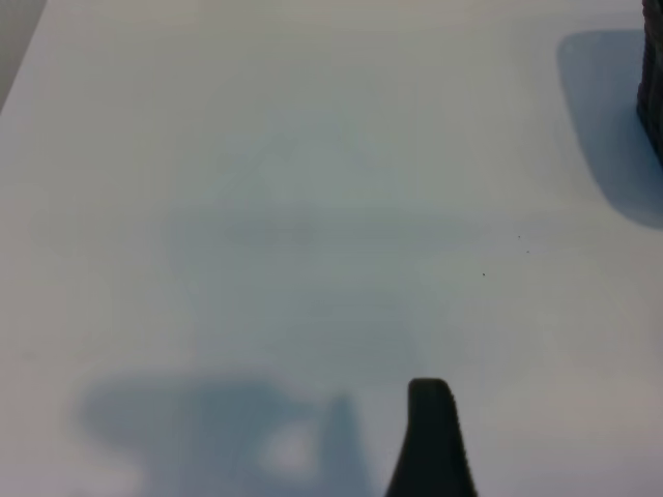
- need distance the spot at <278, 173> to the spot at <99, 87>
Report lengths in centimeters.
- About 13.2 cm.
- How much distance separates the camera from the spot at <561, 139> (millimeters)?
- About 313 mm.
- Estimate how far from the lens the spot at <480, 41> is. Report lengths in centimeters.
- About 35.9 cm.
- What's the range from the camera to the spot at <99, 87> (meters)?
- About 0.333 m.
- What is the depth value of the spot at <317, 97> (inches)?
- About 13.0 in.
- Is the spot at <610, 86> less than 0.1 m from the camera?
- No.
